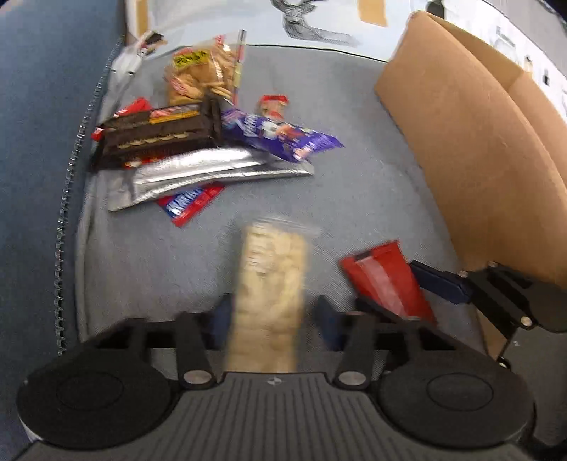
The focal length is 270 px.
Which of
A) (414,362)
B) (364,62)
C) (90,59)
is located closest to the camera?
(414,362)

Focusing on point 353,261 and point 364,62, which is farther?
point 364,62

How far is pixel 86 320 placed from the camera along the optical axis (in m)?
0.138

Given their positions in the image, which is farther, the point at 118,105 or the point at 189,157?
the point at 118,105

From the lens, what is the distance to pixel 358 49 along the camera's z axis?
319 mm

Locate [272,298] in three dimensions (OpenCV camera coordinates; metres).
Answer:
(-0.002, 0.033, 0.138)

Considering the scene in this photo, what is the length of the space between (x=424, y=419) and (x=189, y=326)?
7.7 centimetres

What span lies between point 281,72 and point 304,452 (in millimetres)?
326

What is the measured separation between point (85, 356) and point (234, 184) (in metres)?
0.163

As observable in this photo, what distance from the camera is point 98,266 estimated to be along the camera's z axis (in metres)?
0.155

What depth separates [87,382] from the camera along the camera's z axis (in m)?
0.047

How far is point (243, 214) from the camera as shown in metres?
0.191

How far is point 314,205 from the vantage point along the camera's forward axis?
0.661 feet

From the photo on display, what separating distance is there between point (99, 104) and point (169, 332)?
0.254m

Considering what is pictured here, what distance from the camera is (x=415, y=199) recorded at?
219 millimetres

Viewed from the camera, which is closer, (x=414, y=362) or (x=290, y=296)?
(x=414, y=362)

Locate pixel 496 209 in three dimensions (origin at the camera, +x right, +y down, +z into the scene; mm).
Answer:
(177, -22, 156)

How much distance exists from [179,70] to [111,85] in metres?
0.099

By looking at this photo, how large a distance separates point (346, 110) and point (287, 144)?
13.7 cm

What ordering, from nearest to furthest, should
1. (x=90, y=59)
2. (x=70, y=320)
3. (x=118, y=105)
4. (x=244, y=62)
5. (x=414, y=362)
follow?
(x=414, y=362) < (x=70, y=320) < (x=90, y=59) < (x=118, y=105) < (x=244, y=62)

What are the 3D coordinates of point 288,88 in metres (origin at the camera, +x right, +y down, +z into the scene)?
(0.014, -0.160, 0.253)

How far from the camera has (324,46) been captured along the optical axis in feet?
1.010

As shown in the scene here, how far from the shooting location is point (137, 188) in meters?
0.161
